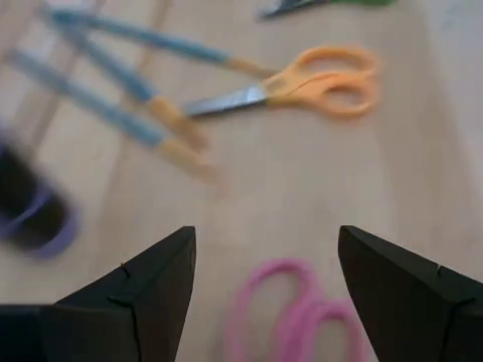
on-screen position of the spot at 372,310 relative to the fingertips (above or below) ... below
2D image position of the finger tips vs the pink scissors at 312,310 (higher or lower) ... higher
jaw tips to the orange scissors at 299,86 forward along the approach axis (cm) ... 10.4
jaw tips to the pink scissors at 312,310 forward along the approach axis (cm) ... 1.2
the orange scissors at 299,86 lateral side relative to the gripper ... right
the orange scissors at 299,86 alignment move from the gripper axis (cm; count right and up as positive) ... [2.7, 4.1]
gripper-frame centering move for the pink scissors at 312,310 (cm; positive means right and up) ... [2.1, -4.2]
